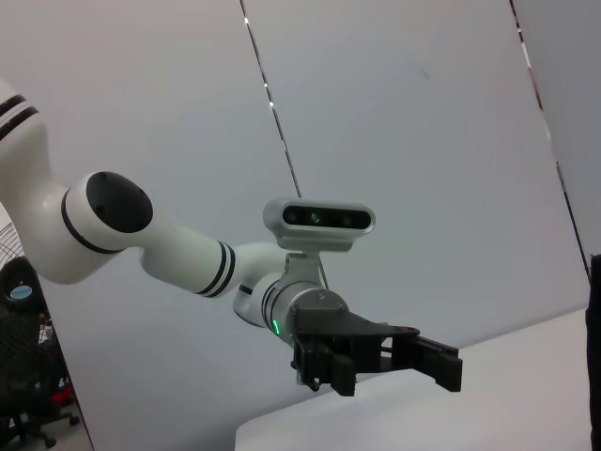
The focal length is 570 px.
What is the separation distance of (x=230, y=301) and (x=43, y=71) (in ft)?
1.43

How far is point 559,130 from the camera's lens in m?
0.90

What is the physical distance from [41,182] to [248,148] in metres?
0.43

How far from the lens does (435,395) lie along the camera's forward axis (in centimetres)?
79.3

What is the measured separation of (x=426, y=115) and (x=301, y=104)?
0.20 m

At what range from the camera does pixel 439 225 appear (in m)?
0.91

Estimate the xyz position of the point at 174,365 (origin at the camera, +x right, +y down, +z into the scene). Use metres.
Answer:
(-0.205, 0.214, 0.885)

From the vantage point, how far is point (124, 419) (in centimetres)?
88.1

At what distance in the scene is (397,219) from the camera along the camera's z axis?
0.91m

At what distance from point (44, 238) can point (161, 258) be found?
0.320 ft

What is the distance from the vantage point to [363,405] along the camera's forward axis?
82.7 centimetres

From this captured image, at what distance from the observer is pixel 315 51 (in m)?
0.87

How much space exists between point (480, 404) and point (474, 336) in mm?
215

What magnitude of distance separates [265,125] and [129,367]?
1.399 ft

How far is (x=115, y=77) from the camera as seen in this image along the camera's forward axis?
0.85 metres

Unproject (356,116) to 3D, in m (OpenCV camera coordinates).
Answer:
(0.078, -0.171, 0.885)

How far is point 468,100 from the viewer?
2.965ft

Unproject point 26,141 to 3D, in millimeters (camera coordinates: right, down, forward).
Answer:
(-216, -66, 444)
